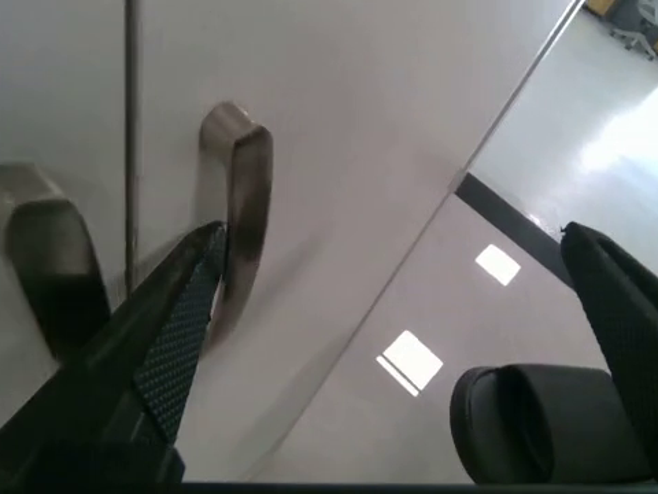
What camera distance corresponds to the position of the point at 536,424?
11.55 inches

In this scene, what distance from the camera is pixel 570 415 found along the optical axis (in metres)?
0.290

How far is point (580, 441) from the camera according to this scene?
280mm

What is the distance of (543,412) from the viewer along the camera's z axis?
0.288 m

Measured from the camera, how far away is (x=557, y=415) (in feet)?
0.938
